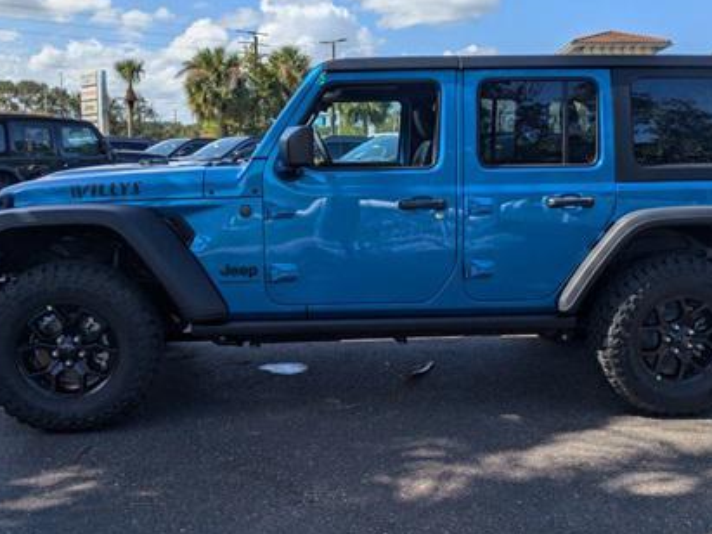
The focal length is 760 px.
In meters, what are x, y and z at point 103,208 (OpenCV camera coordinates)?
(-1.30, -0.30, 3.95)

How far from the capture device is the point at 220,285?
4.09 metres

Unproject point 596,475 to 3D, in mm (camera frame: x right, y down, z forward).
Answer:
(1114, 963, 3497)

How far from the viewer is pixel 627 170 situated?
13.3 ft

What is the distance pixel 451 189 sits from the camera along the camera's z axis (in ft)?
13.2

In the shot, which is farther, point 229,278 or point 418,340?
point 418,340

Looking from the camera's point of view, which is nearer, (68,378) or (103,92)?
(68,378)

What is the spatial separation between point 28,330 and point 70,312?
0.75ft

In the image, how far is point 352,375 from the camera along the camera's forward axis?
5.03 metres

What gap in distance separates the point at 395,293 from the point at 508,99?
1.23 metres

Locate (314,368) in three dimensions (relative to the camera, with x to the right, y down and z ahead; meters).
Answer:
(-0.28, 0.68, 5.17)

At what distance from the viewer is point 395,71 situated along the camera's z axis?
13.4ft

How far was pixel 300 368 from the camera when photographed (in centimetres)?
518

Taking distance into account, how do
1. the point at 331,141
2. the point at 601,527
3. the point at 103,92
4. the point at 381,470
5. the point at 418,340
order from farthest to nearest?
the point at 103,92, the point at 418,340, the point at 331,141, the point at 381,470, the point at 601,527

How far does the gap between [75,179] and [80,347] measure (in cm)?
91

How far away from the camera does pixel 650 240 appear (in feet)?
13.8

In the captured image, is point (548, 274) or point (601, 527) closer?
point (601, 527)

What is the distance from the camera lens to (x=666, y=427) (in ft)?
13.4

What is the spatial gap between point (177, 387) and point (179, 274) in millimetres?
1177

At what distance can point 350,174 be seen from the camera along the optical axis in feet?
13.2

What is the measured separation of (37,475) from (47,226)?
4.12ft

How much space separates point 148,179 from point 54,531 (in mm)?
1794

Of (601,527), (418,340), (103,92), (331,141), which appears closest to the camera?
(601,527)
